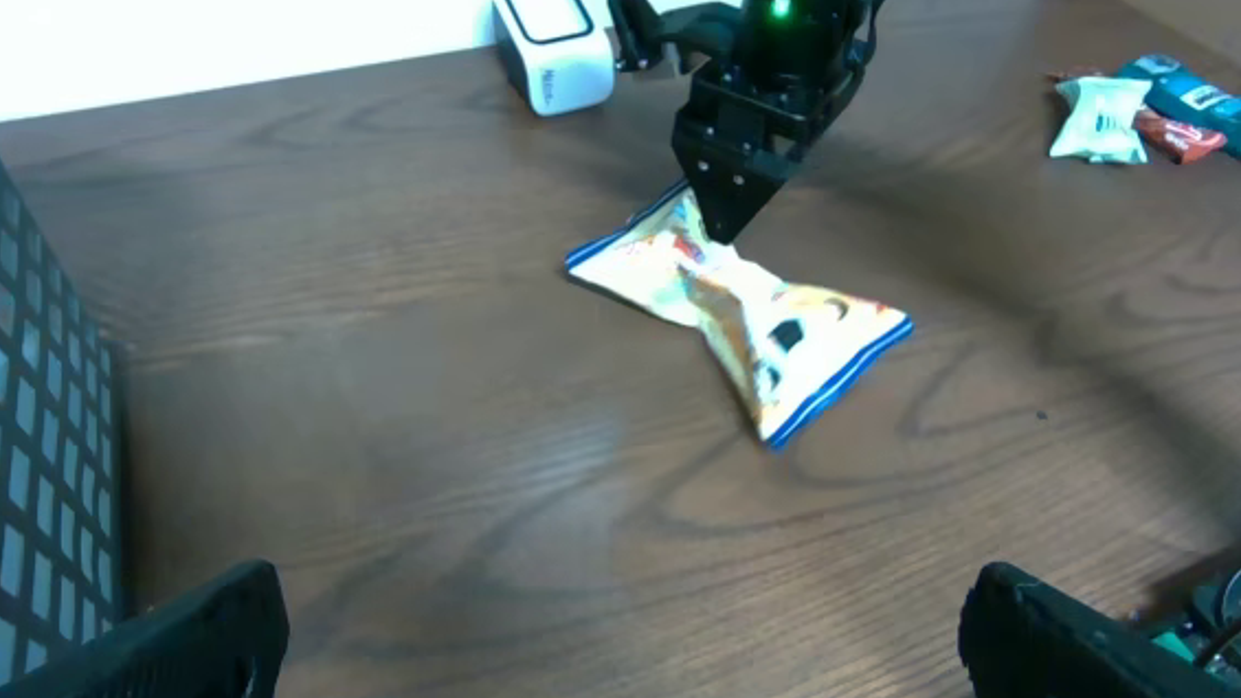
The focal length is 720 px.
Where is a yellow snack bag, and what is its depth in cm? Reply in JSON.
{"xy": [796, 336], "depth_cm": 50.0}
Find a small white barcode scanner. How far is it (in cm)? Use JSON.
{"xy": [552, 44], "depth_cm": 64.8}
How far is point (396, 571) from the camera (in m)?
0.401
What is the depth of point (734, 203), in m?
0.399
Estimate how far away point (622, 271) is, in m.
0.543
